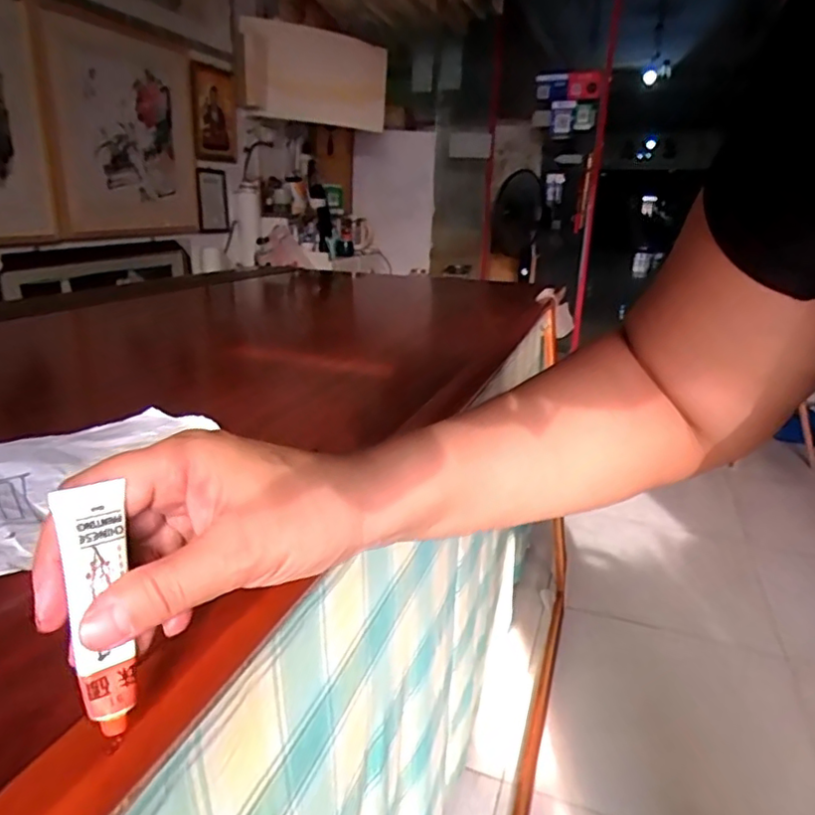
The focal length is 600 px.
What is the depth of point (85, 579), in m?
0.21
